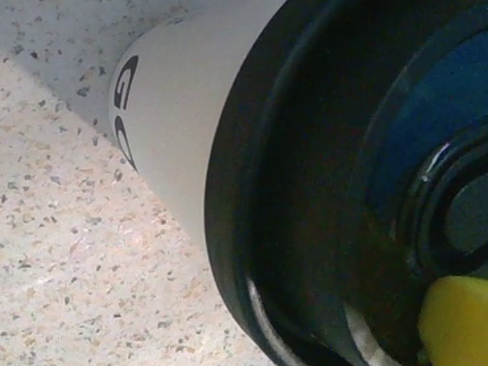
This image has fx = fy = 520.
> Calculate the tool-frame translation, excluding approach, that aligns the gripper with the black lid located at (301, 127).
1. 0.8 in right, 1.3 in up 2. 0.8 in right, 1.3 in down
1
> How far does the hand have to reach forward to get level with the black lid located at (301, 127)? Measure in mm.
5 mm
